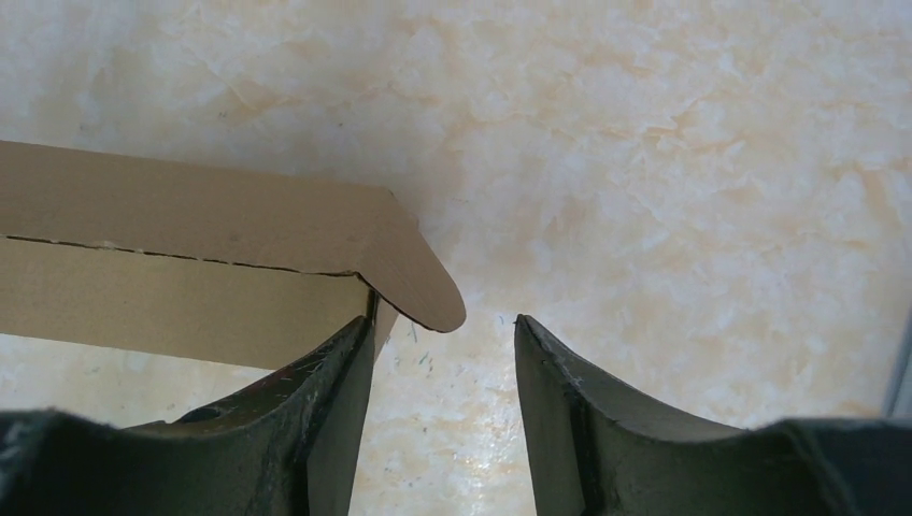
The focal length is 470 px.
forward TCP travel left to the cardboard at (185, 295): 0.01 metres
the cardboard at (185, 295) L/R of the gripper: left
